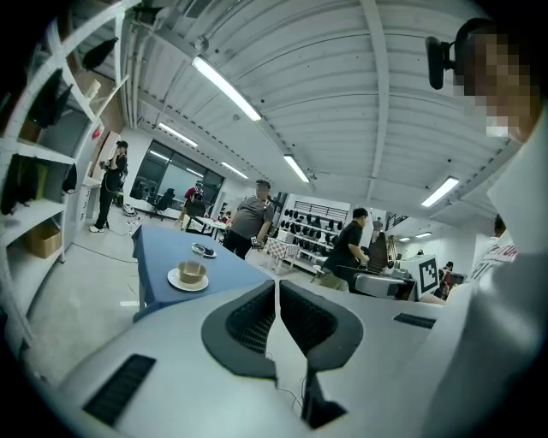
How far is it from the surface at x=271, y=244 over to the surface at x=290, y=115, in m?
2.772 meters
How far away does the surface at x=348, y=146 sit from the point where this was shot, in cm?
203.5 centimeters
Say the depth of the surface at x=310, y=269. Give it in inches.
144.9 inches
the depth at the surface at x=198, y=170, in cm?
465.0 centimeters
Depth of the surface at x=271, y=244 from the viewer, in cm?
320.4 centimeters
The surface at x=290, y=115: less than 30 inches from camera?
no
